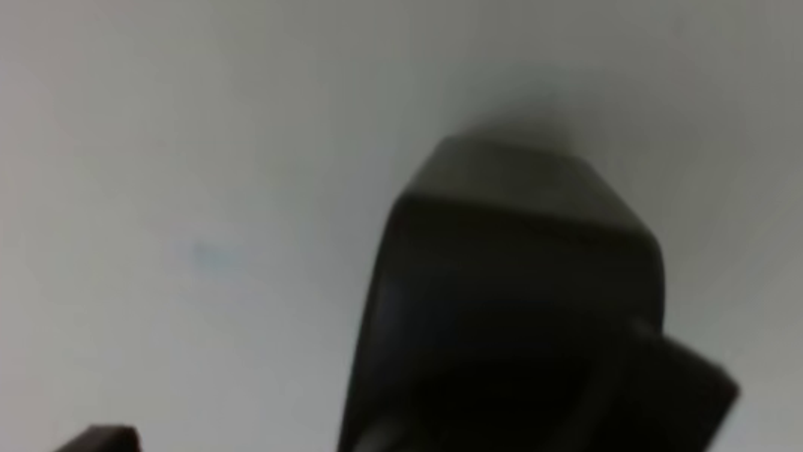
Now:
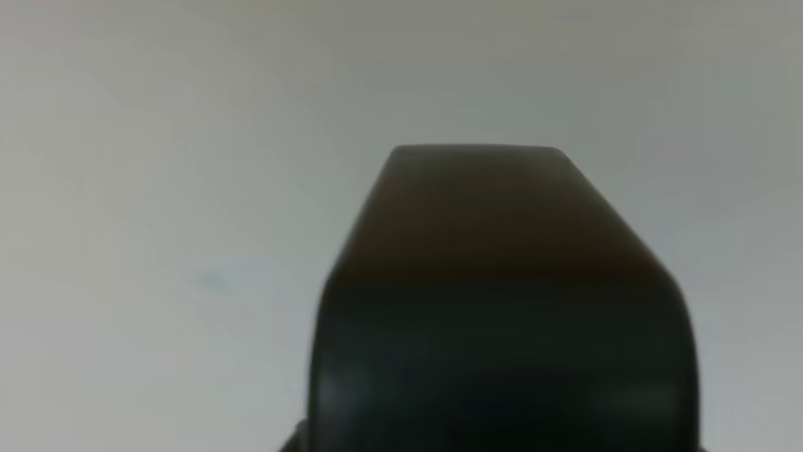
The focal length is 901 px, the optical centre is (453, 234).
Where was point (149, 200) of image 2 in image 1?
[162, 180]
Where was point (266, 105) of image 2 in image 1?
[299, 58]
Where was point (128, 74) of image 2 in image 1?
[127, 24]
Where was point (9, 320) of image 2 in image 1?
[9, 325]
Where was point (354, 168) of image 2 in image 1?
[411, 135]
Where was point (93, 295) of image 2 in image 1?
[104, 294]
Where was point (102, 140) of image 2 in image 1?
[101, 107]
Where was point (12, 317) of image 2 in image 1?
[12, 322]
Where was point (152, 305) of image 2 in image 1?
[174, 305]
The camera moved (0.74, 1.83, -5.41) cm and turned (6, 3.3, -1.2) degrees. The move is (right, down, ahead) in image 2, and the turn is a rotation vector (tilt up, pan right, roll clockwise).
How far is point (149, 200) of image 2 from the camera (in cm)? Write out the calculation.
In image 1: (162, 180)
Lens distortion: small
Corrected for the turn = (162, 180) rotated by (-6, -3.3, 1.2) degrees = (104, 268)
Parallax in y = 268 - 200 = 68 px
Pixels from centre = 268 - 234 = 34 px
Depth = (focal length * move down - pixels from centre * move ahead) / parallax = (901 * 1.83 - 34 * (-5.41)) / 68 = (1648.83 - (-183.94)) / 68 = 1832.77 / 68 = 27.0 cm
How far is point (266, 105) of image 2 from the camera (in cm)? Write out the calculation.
In image 1: (299, 58)
Lens distortion: small
Corrected for the turn = (299, 58) rotated by (-6, -3.3, 1.2) degrees = (250, 149)
Parallax in y = 149 - 105 = 44 px
Pixels from centre = 149 - 234 = -85 px
Depth = (focal length * move down - pixels from centre * move ahead) / parallax = (901 * 1.83 - (-85) * (-5.41)) / 44 = (1648.83 - 459.85) / 44 = 1188.98 / 44 = 27.0 cm
